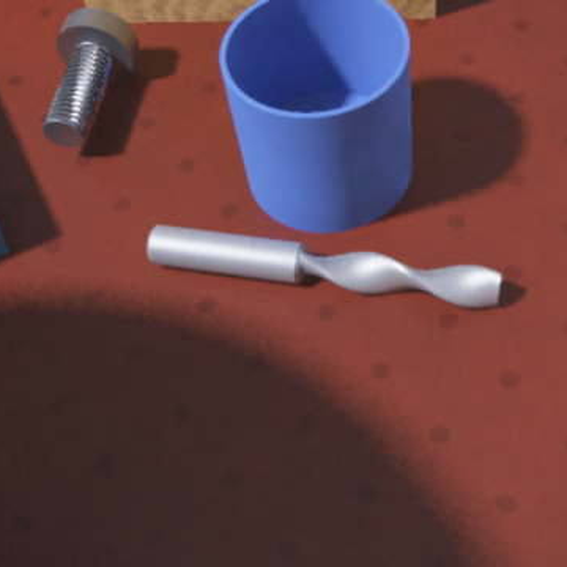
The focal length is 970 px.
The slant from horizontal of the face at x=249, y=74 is 90°.
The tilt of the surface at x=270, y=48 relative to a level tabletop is 90°.
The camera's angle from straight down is 35°.
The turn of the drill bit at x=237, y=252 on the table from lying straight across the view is 14°.
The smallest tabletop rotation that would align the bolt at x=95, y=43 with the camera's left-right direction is 80°.
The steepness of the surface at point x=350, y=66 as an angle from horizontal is 90°.
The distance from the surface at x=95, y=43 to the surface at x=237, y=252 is 3in.
